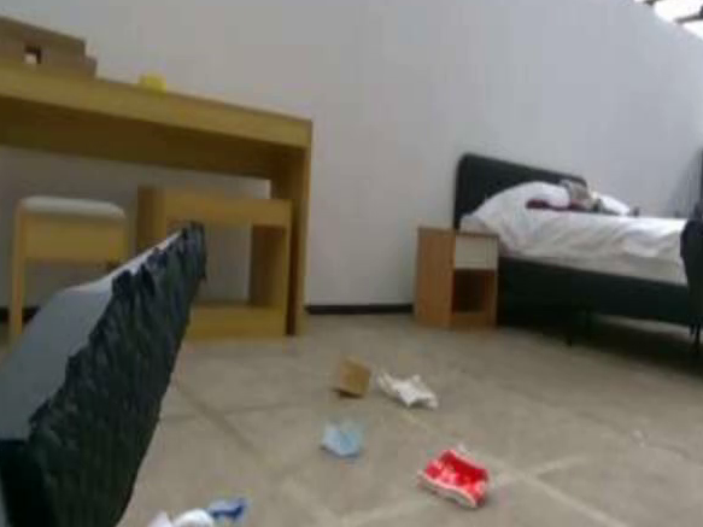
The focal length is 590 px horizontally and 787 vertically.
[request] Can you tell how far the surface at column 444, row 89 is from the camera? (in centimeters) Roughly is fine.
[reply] 375 cm.
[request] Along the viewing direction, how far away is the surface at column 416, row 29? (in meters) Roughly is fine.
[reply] 3.60 m.
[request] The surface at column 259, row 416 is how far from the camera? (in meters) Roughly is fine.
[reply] 1.73 m.
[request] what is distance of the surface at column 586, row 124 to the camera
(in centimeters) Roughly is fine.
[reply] 459 cm.
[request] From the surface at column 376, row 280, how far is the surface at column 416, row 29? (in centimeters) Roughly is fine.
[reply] 119 cm.
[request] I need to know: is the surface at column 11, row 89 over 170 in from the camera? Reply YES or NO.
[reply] NO.
